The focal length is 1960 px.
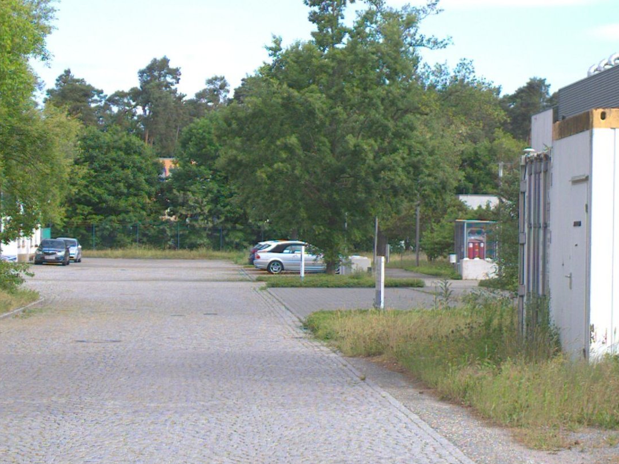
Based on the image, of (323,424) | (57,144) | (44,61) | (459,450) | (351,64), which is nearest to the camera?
(459,450)

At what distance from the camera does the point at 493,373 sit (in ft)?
61.2

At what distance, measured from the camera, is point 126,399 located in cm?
1889

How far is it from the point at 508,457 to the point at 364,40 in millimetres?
64285

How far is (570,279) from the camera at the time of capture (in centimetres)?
2167

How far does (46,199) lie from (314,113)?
26.6m

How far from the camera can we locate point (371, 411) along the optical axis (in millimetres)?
17736

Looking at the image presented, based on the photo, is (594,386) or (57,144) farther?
(57,144)

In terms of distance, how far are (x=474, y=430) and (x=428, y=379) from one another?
5780mm

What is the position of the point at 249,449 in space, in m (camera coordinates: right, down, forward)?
(-0.44, 1.59, 14.37)

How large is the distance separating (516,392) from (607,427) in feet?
4.54

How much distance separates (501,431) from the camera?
16.1 metres

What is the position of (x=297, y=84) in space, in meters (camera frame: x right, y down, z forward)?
(-0.44, -5.40, 72.56)

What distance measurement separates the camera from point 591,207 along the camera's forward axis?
66.8ft

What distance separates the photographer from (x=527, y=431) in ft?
52.7

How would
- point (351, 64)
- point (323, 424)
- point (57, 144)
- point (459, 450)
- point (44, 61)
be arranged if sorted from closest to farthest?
point (459, 450) → point (323, 424) → point (44, 61) → point (57, 144) → point (351, 64)

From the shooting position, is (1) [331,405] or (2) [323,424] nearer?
(2) [323,424]

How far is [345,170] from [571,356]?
173ft

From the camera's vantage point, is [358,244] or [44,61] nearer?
[44,61]

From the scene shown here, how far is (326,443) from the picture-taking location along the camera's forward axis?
14.8 meters

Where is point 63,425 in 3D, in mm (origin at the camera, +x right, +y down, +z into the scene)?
(-2055, 1606, 16296)

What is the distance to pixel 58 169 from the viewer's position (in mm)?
46873

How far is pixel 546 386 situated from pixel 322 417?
7.12 ft
